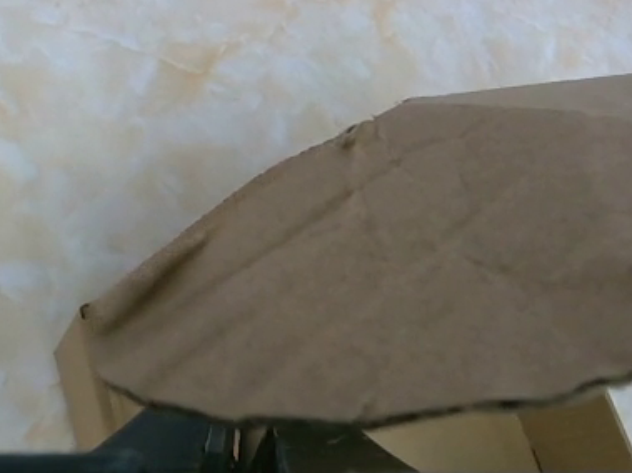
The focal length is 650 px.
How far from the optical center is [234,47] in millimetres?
382

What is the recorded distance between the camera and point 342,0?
0.439 m

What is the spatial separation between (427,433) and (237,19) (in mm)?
262

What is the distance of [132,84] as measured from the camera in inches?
13.36

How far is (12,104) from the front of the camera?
301 millimetres

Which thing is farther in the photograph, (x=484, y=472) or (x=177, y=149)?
(x=177, y=149)

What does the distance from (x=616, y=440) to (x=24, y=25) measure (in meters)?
0.373

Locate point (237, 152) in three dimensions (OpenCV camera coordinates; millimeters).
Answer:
(-44, -47, 362)

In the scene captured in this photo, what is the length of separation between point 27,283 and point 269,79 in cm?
18.6

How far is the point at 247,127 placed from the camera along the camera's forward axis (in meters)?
0.370

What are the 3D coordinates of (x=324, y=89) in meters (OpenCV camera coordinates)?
(0.004, -0.091, 0.409)

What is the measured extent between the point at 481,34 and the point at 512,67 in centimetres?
3.6

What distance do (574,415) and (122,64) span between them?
312mm

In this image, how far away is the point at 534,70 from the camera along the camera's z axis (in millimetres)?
527

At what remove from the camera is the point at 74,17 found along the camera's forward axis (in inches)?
13.06

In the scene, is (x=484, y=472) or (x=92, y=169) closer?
(x=484, y=472)

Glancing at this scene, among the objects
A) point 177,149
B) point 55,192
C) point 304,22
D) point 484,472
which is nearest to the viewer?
point 484,472

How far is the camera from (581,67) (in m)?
0.561

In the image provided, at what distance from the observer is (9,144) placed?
295 mm

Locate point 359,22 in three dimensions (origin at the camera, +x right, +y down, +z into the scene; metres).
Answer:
(0.028, -0.142, 0.442)

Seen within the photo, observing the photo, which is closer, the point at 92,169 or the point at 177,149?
the point at 92,169

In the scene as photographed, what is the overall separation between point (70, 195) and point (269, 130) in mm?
123

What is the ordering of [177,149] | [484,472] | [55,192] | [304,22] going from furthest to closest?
[304,22]
[177,149]
[55,192]
[484,472]
